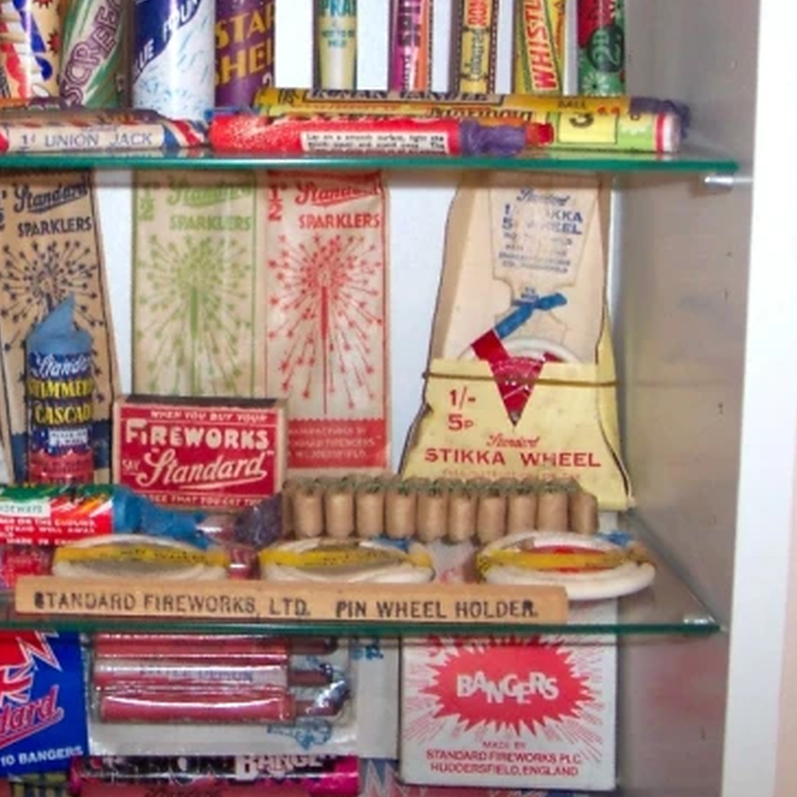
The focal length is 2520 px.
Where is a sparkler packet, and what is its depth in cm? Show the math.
Location: (33, 283)
Endpoints: (29, 174), (99, 480)
Size in pixels = √((99 − 29)² + (480 − 174)²) = 314 px
Actual size ≈ 12.5 cm
Depth = focal length × actual size ÷ size in pixels = 2520 × 12.5 ÷ 314 = 100.3 cm
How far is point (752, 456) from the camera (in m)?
0.85
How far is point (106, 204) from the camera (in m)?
1.01
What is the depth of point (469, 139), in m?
0.87
